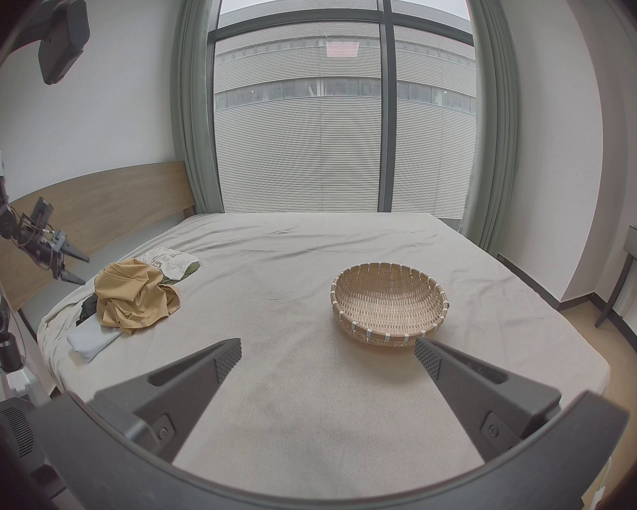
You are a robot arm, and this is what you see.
camera depth of point x=448, y=170	117.2 centimeters.
Euclidean point x=309, y=169–point x=287, y=290	114.0 centimeters.
camera-to-point x=236, y=297 distance	52.9 centimeters.
point x=287, y=290 z distance from camera	55.3 centimeters.
